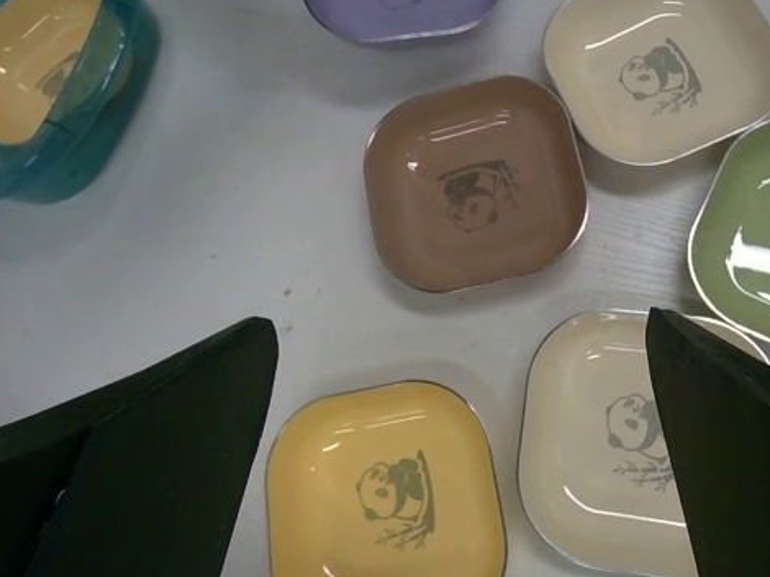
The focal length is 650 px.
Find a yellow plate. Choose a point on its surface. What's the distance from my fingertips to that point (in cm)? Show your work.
Where the fingertips would meet: at (460, 328), depth ~ 14.9 cm
Yellow plate: at (387, 530), depth ~ 39.8 cm
Forward = object depth - fingertip depth = 39.8 - 14.9 = 24.9 cm
Right of the fingertips ~ -5.4 cm
Down from the fingertips ~ 15.7 cm
Distance = sqrt(forward**2 + right**2 + down**2) = sqrt(24.9**2 + (-5.4)**2 + 15.7**2) = 29.9 cm
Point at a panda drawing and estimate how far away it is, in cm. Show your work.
Location: (394, 492)
Edges: (387, 463), (408, 544)
Span in the image = sqrt((408 - 387)**2 + (544 - 463)**2) = 84 px
True span ~ 5.0 cm
Distance = focal length * true span / span in the image = 650 * 5.0 / 84 = 38.7 cm
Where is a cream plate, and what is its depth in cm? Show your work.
Location: (598, 489)
Edges: (567, 322), (616, 571)
Span in the image = sqrt((616 - 567)**2 + (571 - 322)**2) = 254 px
True span ~ 14.6 cm
Distance = focal length * true span / span in the image = 650 * 14.6 / 254 = 37.4 cm
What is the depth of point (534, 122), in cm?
45.1
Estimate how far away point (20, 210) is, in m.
0.531
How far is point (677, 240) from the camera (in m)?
0.425
